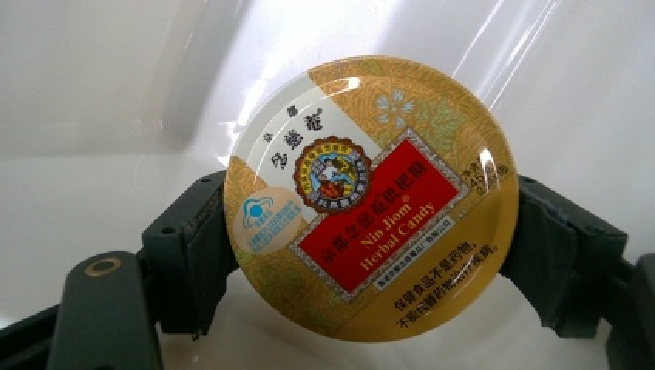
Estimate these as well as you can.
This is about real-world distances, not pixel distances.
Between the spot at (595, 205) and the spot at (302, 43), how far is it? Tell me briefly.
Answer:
Just about 7.1 inches.
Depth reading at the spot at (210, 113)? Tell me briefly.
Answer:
Roughly 6.9 inches.
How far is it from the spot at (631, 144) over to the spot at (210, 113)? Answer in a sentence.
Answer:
They're about 8.7 inches apart.
